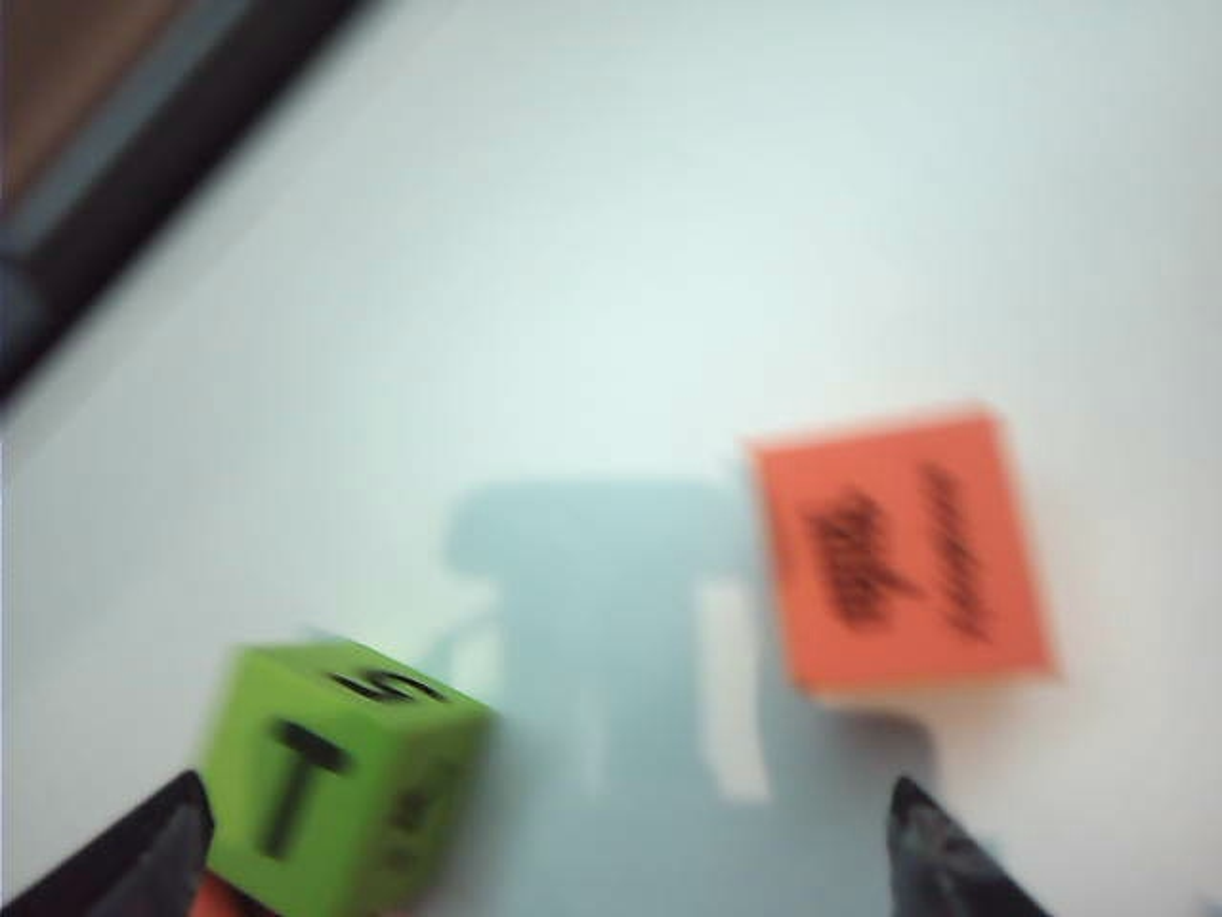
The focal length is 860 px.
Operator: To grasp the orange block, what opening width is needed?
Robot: It measures about 0.049 metres.
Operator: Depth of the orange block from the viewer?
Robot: Roughly 0.174 metres.
